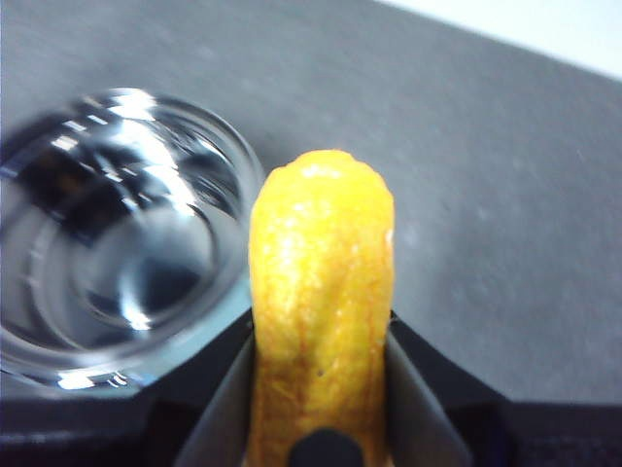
(1) Which is nearer in depth, the spot at (501, 281) or the spot at (604, 449)? Tell me briefly.
Solution: The spot at (604, 449) is closest.
(2) Compared with the spot at (411, 350), is the spot at (64, 337) closer to the camera? Write 1 for yes and 0 for no.
Solution: 0
(3) Checking: how far is the spot at (334, 139) from my camera right now? Tell me briefly.
Solution: Maybe 51.0 centimeters.
(4) In this picture, how far from the camera is the spot at (199, 352)? Tell me briefly.
Solution: Depth: 9.8 centimeters.
(5) Depth reading at the spot at (382, 221)? Tell me briefly.
Solution: Somewhere near 10.4 centimeters.
(6) Measure the spot at (411, 350) to the spot at (199, 352), straight line. Tell me briefly.
Solution: 4.8 centimeters or so.
